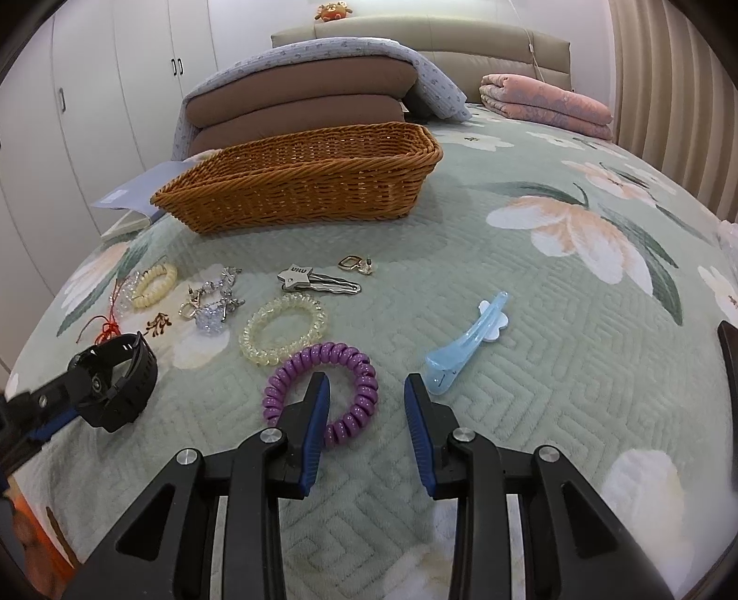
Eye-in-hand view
Q: Do you think the surface at (464, 317) or the blue hair clip located at (466, 343) is closer to the camera?
A: The blue hair clip located at (466, 343).
Q: Do you think the surface at (363, 427) or the brown wicker basket located at (303, 179) is closer to the camera?
A: The surface at (363, 427).
Q: Do you think the surface at (439, 103) or the folded pink quilt located at (546, 104) is closer to the camera?
A: The surface at (439, 103).
Q: Do you think the surface at (490, 315) or the surface at (362, 238) is closer to the camera?
A: The surface at (490, 315).
Q: Do you think the surface at (292, 180) or the surface at (337, 301) is closer to the camera?
A: The surface at (337, 301).
Q: What distance separates the surface at (464, 317) from the blue hair clip located at (466, 343)? Measure in centimeters.
A: 3 cm.
